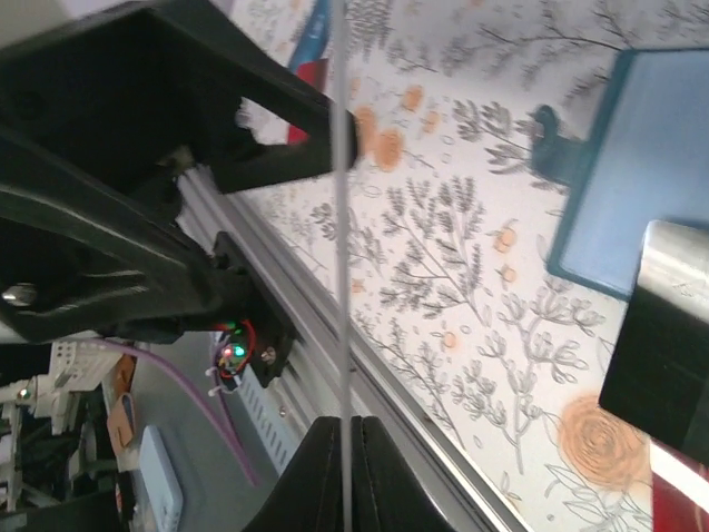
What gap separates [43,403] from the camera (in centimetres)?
118.1

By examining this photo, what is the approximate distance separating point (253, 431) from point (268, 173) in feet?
1.174

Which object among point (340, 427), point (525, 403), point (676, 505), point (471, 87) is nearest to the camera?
point (340, 427)

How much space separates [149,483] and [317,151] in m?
0.672

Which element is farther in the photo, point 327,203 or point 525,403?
point 327,203

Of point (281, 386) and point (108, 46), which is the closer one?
point (108, 46)

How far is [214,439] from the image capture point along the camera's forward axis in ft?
1.731

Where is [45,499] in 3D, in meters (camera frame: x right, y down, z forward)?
(-1.942, 1.461, 2.913)

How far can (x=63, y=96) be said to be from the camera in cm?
13.2

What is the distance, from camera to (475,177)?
0.910 ft

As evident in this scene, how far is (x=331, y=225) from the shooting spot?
0.390 m

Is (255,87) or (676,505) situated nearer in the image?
(255,87)

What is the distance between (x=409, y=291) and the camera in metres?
0.313

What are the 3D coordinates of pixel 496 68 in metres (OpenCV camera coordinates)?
(0.080, -0.111, 0.271)

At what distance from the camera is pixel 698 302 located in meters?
0.176

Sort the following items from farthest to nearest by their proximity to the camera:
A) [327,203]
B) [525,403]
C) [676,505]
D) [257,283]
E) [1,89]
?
[257,283] > [327,203] > [525,403] > [676,505] > [1,89]

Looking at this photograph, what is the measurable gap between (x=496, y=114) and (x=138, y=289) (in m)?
0.225

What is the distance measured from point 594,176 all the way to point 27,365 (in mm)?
1376

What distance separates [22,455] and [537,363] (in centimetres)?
371.9

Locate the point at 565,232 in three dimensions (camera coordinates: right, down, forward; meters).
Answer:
(0.100, -0.016, 0.228)

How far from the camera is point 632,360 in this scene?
198 millimetres

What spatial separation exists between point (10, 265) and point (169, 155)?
0.068m

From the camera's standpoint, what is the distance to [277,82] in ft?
0.430
